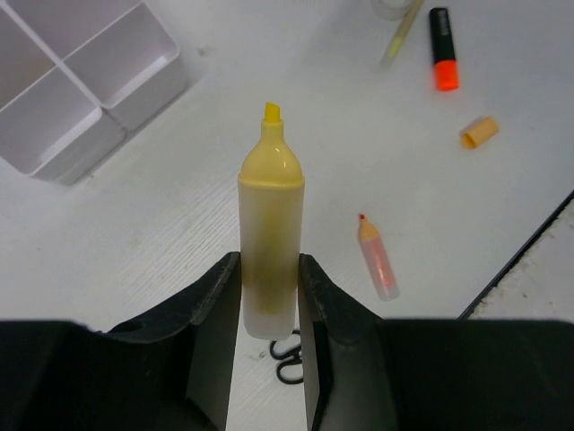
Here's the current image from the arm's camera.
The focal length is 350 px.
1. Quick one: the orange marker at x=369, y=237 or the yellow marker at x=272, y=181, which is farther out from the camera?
the orange marker
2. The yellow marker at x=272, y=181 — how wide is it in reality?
23 millimetres
